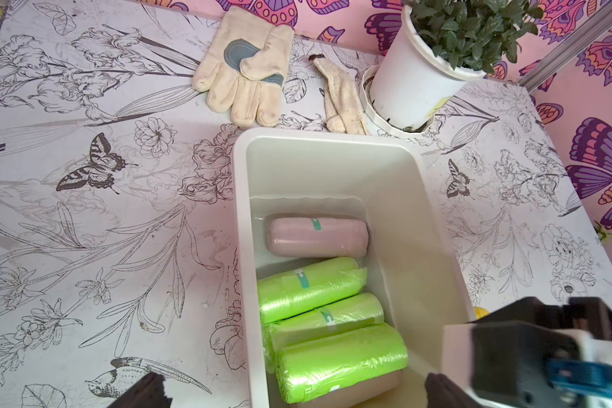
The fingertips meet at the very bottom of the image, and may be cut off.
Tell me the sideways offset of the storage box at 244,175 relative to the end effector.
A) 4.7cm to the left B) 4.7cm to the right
A) 4.7cm to the left

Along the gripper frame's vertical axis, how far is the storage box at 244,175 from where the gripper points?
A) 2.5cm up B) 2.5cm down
A) 2.5cm up

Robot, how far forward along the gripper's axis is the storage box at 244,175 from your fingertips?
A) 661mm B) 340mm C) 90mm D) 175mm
D) 175mm

